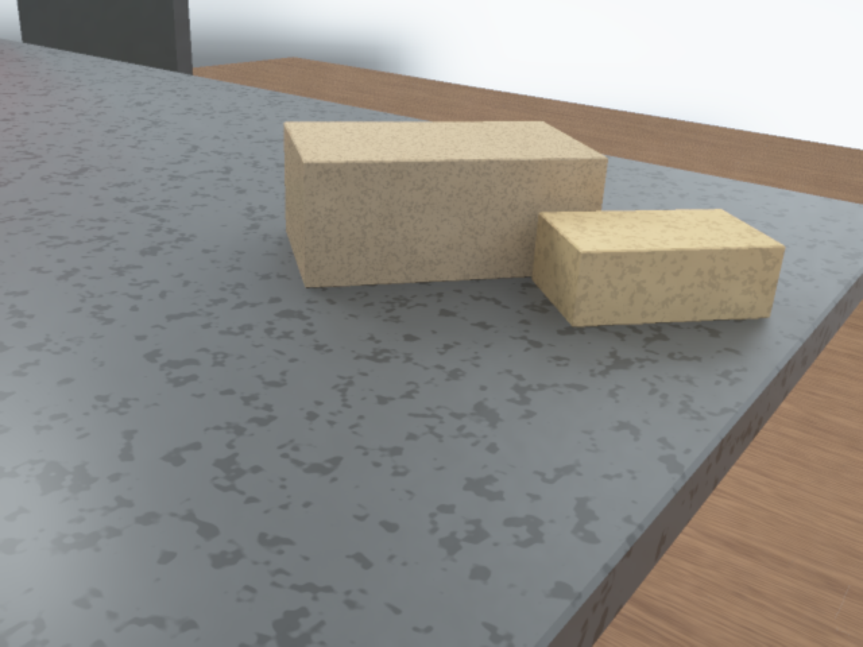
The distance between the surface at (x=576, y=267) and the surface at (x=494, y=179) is 7 centimeters.
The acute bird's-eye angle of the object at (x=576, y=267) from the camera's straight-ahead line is 77 degrees.
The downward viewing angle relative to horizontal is 24 degrees.
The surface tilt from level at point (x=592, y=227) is 0 degrees.
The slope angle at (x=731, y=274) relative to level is 90 degrees.
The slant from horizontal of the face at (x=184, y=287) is 0 degrees.
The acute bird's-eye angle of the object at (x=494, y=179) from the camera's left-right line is 15 degrees.
